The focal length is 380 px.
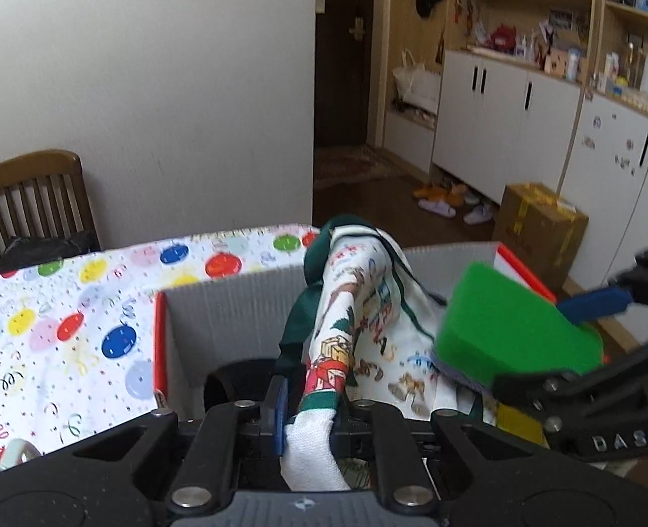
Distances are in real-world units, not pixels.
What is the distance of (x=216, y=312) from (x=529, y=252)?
158.6 centimetres

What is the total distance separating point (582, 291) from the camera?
4.938 feet

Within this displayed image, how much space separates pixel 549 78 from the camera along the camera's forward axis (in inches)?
55.74

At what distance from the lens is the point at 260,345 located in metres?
0.285

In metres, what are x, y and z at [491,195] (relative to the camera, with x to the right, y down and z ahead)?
(0.952, -0.396, 1.992)

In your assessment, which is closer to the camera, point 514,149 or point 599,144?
point 599,144

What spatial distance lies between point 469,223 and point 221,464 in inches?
88.07

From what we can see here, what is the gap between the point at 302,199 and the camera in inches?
51.63

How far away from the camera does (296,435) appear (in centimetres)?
9.9

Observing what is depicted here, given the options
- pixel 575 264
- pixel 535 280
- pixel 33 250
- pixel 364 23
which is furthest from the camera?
pixel 364 23

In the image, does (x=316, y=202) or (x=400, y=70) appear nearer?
(x=316, y=202)

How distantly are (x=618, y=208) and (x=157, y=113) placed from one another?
1.769 metres

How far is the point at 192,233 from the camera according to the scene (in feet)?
3.949

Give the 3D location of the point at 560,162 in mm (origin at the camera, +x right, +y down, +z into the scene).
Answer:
(1122, -497, 1496)

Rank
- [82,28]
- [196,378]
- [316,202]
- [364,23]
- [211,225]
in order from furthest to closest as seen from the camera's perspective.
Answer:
[364,23] → [316,202] → [211,225] → [82,28] → [196,378]

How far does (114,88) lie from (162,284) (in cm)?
78.9

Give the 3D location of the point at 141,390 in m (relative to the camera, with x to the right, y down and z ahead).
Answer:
(-0.157, 0.107, 0.286)

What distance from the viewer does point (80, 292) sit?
1.252ft

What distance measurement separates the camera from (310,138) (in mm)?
1200

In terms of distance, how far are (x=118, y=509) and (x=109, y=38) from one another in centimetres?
111.2

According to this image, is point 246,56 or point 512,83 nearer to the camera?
point 246,56

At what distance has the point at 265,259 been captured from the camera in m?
0.449

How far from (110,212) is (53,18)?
0.642 meters
